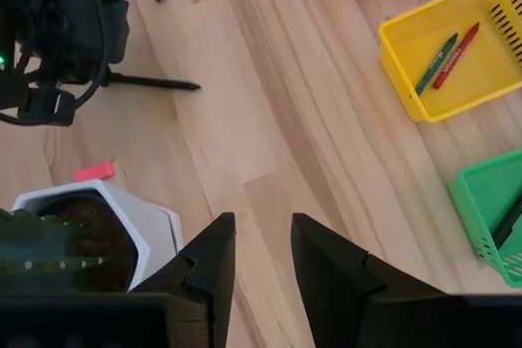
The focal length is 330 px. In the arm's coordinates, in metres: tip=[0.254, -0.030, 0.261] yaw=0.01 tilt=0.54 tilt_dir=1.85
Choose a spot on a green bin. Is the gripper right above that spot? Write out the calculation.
Green bin: at (486, 188)
Where the gripper would land: (283, 223)
Error right in the image: about 0.217 m
Error up in the image: about 0.038 m
Image right, in the arm's axes = (cos(yaw), sin(yaw)) = (cos(0.01), sin(0.01)) = (1.000, 0.010)
Image up, in the arm's axes = (-sin(yaw), cos(yaw)) = (-0.010, 1.000)
Move = error right * image right + error up * image up = 0.217 * (1.000, 0.010) + 0.038 * (-0.010, 1.000) = (0.217, 0.040) m
Goal = tip + move = (0.254, -0.030) + (0.217, 0.040) = (0.471, 0.010) m
Distance to move = sqrt(0.217^2 + 0.040^2) = 0.221 m
Lined up (within 0.02 m)? 0.221 >= 0.02, so no
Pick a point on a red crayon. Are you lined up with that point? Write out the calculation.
Red crayon: at (473, 31)
Where the gripper would land: (283, 223)
Error right in the image: about 0.218 m
Error up in the image: about 0.214 m
Image right, in the arm's axes = (cos(yaw), sin(yaw)) = (cos(0.01), sin(0.01)) = (1.000, 0.010)
Image up, in the arm's axes = (-sin(yaw), cos(yaw)) = (-0.010, 1.000)
Move = error right * image right + error up * image up = 0.218 * (1.000, 0.010) + 0.214 * (-0.010, 1.000) = (0.216, 0.216) m
Goal = tip + move = (0.254, -0.030) + (0.216, 0.216) = (0.470, 0.186) m
Distance to move = sqrt(0.216^2 + 0.216^2) = 0.305 m
Lined up (within 0.02 m)? 0.305 >= 0.02, so no
